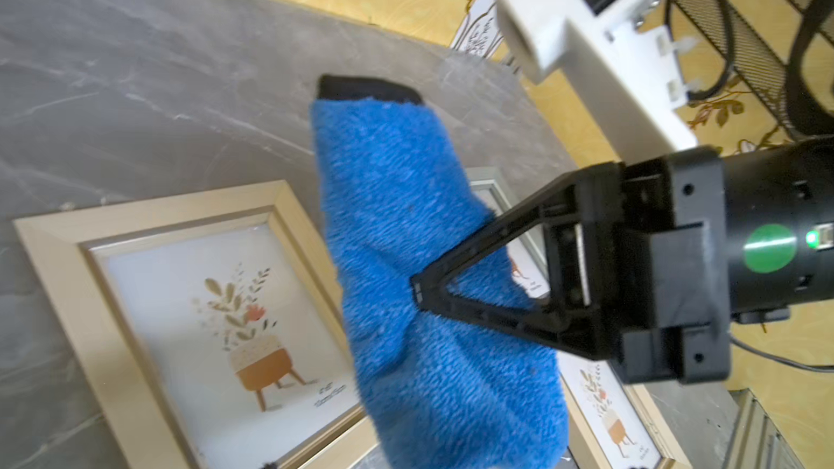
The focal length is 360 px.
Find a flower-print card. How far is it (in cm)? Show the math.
Location: (257, 380)
Endpoints: (186, 240), (292, 448)
Apparent span = sqrt((292 - 186)^2 + (448 - 240)^2) = 233 px
Actual span ≈ 14.3 cm
Depth = focal length * actual span / apparent span = 360 * 14.3 / 233 = 22.1 cm
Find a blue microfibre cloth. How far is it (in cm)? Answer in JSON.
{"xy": [461, 393], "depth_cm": 13.7}
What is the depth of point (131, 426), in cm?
17.6
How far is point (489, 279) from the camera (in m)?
0.147
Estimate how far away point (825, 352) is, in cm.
54.6
